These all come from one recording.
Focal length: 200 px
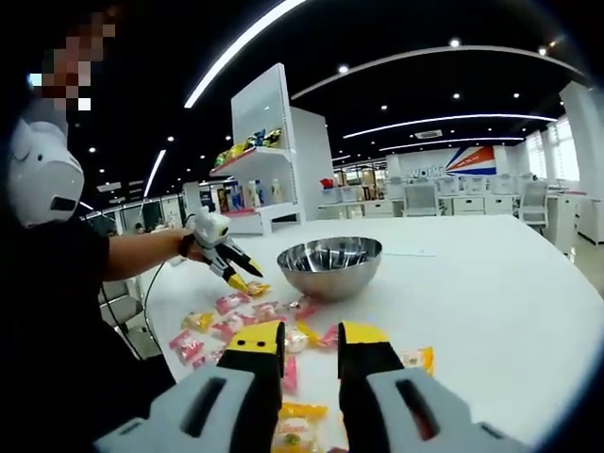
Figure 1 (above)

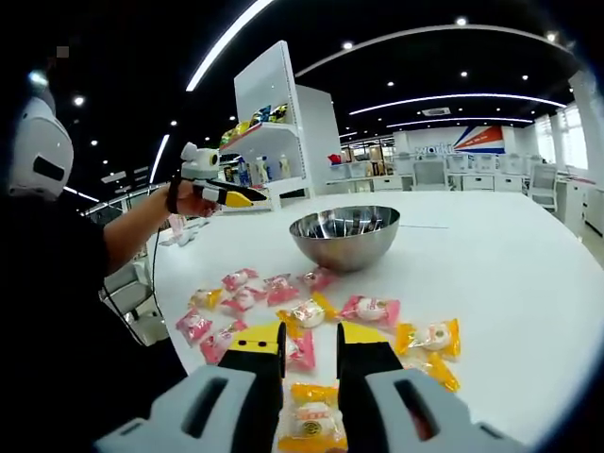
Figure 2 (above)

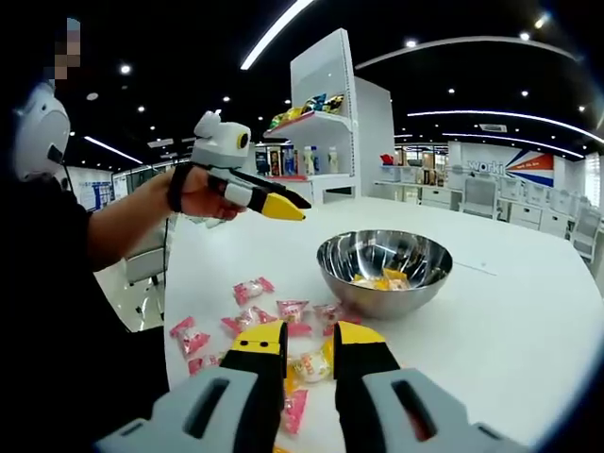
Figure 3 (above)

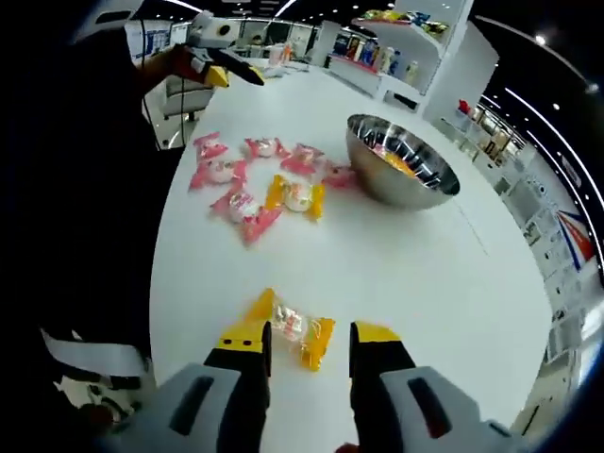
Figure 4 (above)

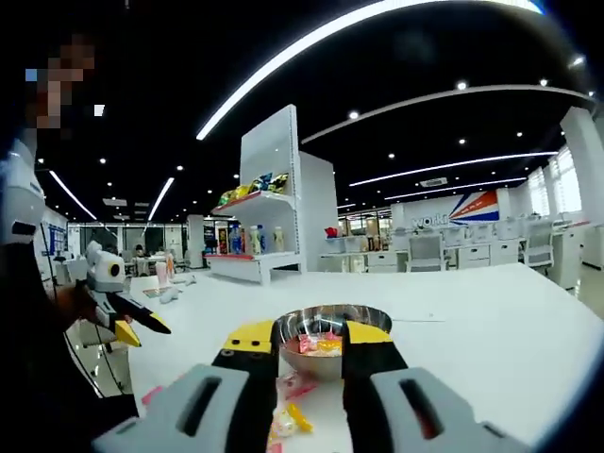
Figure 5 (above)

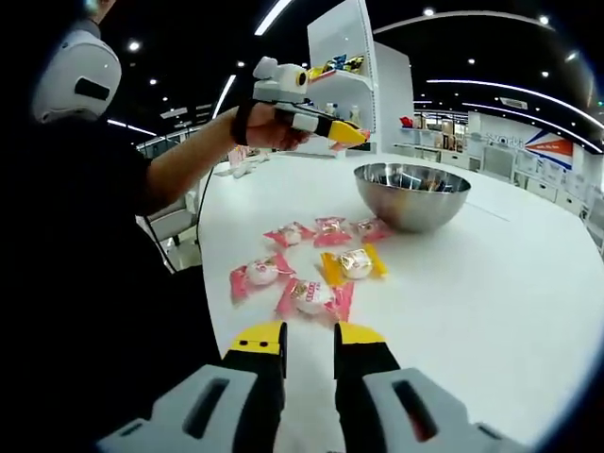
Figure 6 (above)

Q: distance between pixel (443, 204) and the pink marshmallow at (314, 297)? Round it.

~0.2 meters

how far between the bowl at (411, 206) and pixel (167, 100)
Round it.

~6.2 meters

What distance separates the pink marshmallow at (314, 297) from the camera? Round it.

~0.2 meters

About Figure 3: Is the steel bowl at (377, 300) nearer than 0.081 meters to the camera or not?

no

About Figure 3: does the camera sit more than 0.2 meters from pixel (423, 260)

yes

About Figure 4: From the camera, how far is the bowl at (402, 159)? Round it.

~0.3 meters

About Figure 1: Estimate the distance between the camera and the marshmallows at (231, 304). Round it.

~0.4 meters

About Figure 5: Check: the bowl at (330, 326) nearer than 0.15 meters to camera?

no

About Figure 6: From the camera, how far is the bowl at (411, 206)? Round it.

~0.2 meters

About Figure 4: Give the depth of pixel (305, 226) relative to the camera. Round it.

~0.2 meters

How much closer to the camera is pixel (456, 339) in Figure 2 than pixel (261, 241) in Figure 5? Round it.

1.3 meters

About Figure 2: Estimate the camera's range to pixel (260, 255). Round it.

~0.5 meters

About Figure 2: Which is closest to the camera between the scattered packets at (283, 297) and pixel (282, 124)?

the scattered packets at (283, 297)

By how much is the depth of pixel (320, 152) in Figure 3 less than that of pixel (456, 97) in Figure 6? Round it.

2.6 meters

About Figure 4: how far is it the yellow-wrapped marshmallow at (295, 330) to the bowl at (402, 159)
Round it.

~0.3 meters

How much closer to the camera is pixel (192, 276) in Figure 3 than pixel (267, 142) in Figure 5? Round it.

1.2 meters

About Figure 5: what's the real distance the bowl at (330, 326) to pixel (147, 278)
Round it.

~1.6 meters

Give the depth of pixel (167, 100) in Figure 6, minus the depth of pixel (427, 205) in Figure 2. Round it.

2.8 meters

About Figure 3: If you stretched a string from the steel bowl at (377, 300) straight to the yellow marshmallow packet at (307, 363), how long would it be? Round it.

~0.1 meters

